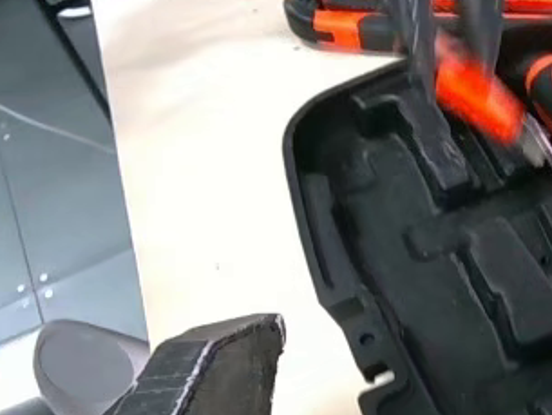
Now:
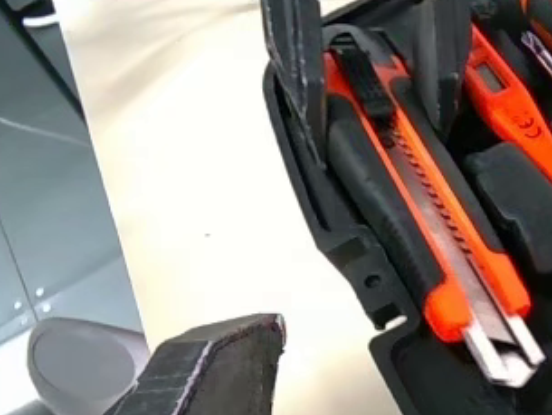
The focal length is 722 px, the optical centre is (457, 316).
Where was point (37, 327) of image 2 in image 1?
[44, 326]
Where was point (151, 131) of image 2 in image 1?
[176, 167]
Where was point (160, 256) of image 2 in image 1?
[175, 288]
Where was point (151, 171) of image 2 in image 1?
[173, 205]
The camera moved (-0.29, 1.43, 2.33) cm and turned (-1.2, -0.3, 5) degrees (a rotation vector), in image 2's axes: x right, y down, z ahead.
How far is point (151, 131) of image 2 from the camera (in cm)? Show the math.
Match in image 1: (176, 167)
Lens distortion: small
With the camera's turn undone = (176, 167) rotated by (1.2, 0.3, -5) degrees = (167, 177)
Parallax in y = 177 − 131 = 46 px
Pixels from centre = 177 − 316 = -139 px
Depth = (focal length × move down − pixels from centre × move ahead) ÷ parallax = (722 × 1.43 − (-139) × 2.33) ÷ 46 = (1032.46 − (-323.87)) ÷ 46 = 1356.33 ÷ 46 = 29.5 cm
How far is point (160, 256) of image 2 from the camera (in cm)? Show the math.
Match in image 1: (175, 288)
Lens distortion: small
With the camera's turn undone = (175, 288) rotated by (1.2, 0.3, -5) degrees = (177, 297)
Parallax in y = 297 − 256 = 41 px
Pixels from centre = 297 − 316 = -19 px
Depth = (focal length × move down − pixels from centre × move ahead) ÷ parallax = (722 × 1.43 − (-19) × 2.33) ÷ 41 = (1032.46 − (-44.27)) ÷ 41 = 1076.73 ÷ 41 = 26.3 cm
